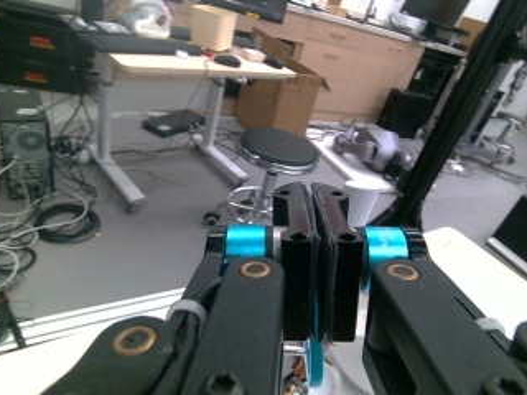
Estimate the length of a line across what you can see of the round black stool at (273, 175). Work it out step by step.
Actual size: about 37.8 cm
Opposite edges: (264, 218), (283, 131)
Size in pixels = sqrt((283 - 264)^2 + (218 - 131)^2) = 89 px
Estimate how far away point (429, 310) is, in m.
0.060
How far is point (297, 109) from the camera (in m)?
2.272
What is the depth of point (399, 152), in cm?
235.8
